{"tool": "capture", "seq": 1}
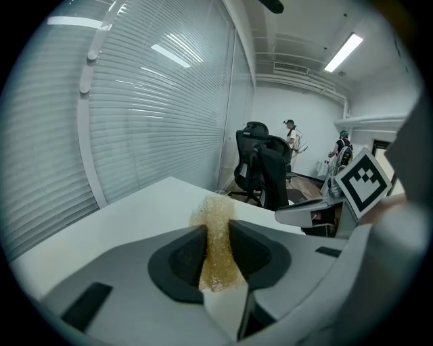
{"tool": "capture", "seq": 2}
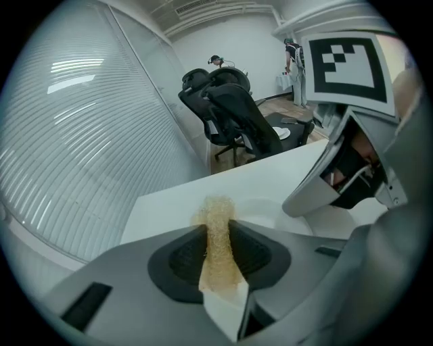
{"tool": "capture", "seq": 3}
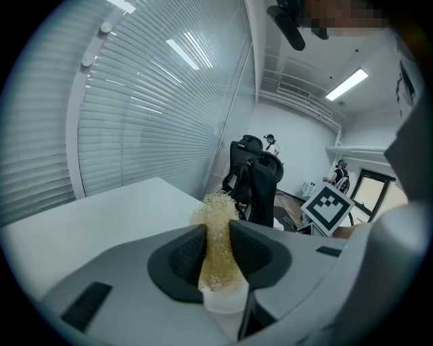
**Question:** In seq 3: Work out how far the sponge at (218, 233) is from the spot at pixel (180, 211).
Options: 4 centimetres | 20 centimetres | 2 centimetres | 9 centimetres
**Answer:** 20 centimetres

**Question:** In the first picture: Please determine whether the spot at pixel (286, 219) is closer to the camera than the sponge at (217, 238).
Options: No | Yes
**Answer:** No

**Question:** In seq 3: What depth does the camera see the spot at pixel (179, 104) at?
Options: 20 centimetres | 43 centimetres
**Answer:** 43 centimetres

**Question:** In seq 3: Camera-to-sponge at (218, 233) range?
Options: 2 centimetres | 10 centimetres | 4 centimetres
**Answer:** 10 centimetres

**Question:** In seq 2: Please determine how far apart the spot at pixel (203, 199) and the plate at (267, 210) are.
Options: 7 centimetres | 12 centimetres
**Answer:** 12 centimetres

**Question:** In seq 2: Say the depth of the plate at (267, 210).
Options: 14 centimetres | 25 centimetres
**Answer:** 14 centimetres

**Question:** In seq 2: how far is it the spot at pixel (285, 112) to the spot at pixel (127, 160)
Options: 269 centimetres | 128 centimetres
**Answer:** 269 centimetres

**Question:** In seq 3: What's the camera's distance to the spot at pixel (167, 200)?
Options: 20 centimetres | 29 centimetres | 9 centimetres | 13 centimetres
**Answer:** 29 centimetres

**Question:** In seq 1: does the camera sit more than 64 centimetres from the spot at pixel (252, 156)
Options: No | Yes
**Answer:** Yes

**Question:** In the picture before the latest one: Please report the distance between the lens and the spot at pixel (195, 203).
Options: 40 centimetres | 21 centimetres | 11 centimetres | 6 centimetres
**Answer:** 21 centimetres

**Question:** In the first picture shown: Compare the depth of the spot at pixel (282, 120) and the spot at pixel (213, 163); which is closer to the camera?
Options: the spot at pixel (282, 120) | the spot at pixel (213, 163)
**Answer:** the spot at pixel (213, 163)

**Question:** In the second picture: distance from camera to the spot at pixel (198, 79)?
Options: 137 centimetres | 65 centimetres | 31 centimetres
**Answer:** 65 centimetres

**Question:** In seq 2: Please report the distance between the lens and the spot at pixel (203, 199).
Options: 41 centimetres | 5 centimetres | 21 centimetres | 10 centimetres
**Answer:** 21 centimetres

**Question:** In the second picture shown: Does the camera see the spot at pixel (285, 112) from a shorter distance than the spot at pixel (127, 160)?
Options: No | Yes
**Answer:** No

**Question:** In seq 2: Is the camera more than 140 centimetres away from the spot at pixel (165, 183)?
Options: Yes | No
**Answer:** No

